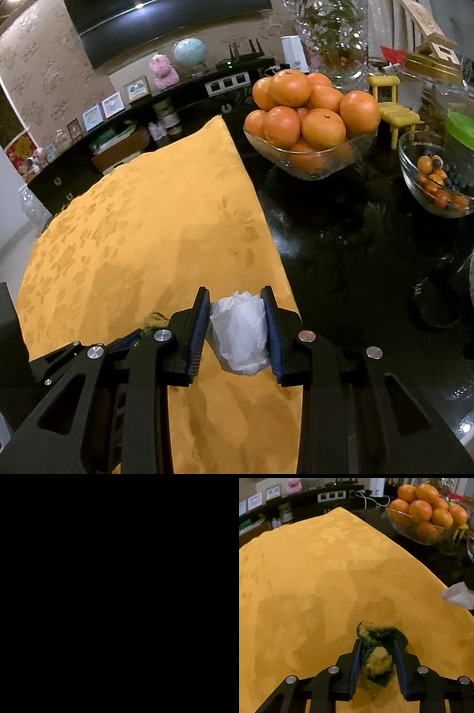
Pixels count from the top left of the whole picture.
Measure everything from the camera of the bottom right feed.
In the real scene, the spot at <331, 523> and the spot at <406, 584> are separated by 28.0 cm, point to point.
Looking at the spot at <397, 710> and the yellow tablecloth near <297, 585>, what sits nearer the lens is the spot at <397, 710>.
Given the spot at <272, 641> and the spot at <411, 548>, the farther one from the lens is the spot at <411, 548>.
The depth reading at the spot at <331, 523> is 34.6 cm.
